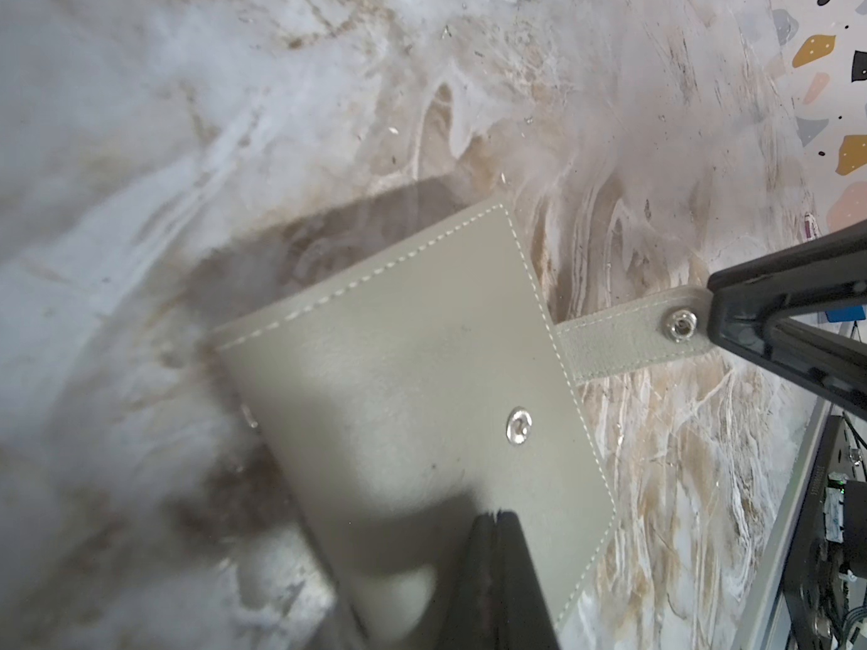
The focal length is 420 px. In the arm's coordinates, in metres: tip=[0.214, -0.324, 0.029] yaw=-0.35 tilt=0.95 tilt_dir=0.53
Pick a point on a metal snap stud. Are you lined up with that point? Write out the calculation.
Metal snap stud: at (521, 418)
Spot straight below the gripper: (438, 526)
Error right in the picture ≈ 0.011 m
Error up in the picture ≈ 0.025 m
Picture right, in the arm's axes = (cos(yaw), sin(yaw)) = (cos(-0.35), sin(-0.35)) = (0.939, -0.343)
Picture up, in the arm's axes = (-sin(yaw), cos(yaw)) = (0.343, 0.939)
Move = error right × picture right + error up × picture up = 0.011 × (0.939, -0.343) + 0.025 × (0.343, 0.939) = (0.019, 0.020) m
Goal = tip + move = (0.214, -0.324) + (0.019, 0.020) = (0.233, -0.304) m
Distance to move = √(0.019² + 0.020²) = 0.028 m
Lined up (within 0.02 m)? 0.028 ≥ 0.02, so no
